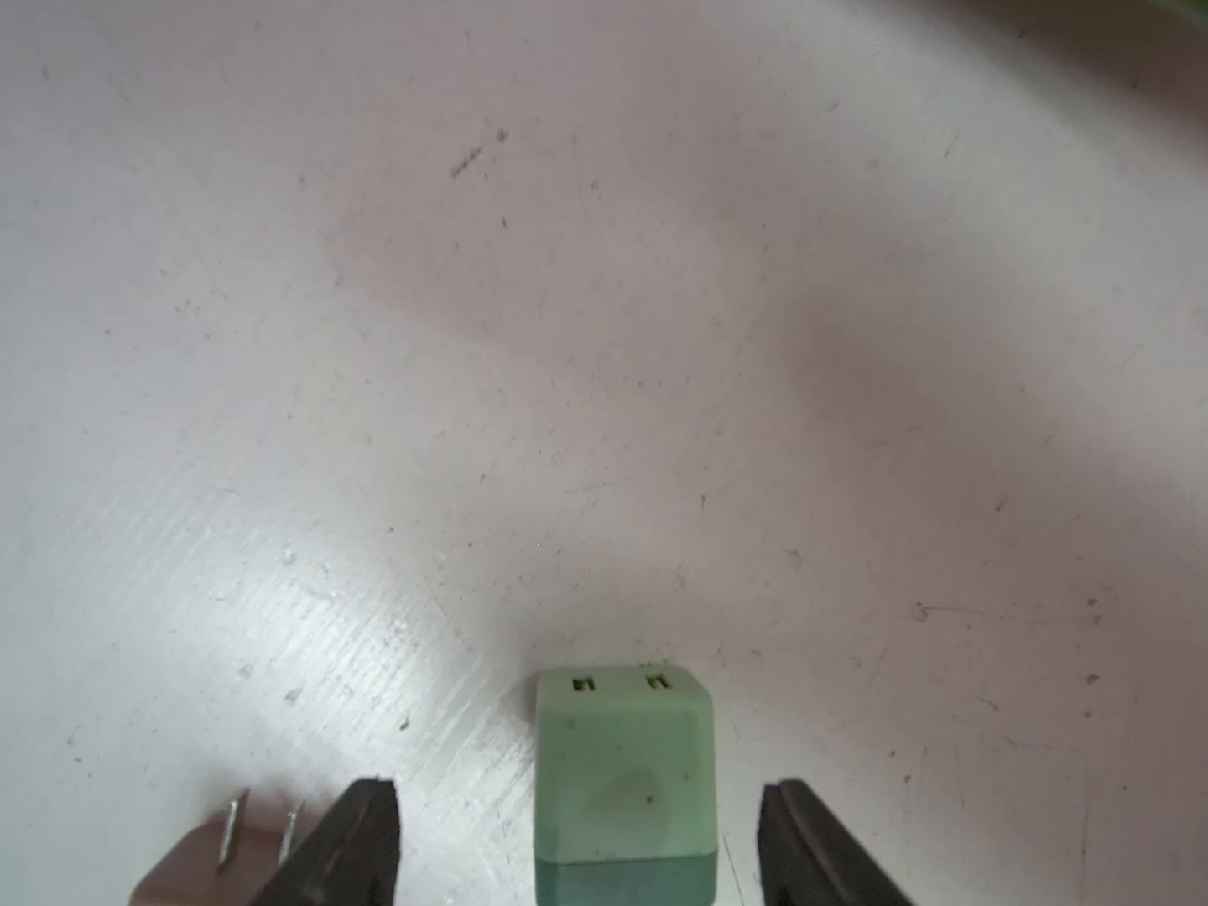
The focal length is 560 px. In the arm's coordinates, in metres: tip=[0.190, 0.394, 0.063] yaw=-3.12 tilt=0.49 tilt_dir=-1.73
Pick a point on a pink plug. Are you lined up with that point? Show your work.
Pink plug: pixel (195, 896)
Where the gripper would land: (585, 755)
Error right in the picture: about -0.082 m
Error up in the picture: about -0.028 m
Picture right, in the arm's axes = (cos(yaw), sin(yaw)) = (cos(-3.12), sin(-3.12)) = (-1.000, -0.022)
Picture up, in the arm's axes = (-sin(yaw), cos(yaw)) = (0.022, -1.000)
Move = error right * picture right + error up * picture up = -0.082 * (-1.000, -0.022) + (-0.028) * (0.022, -1.000) = (0.081, 0.030) m
New position = tip + move = (0.190, 0.394) + (0.081, 0.030) = (0.271, 0.424) m
Length of the move = sqrt(0.081^2 + 0.030^2) = 0.086 m
Lined up (within 0.02 m)? 0.086 >= 0.02, so no
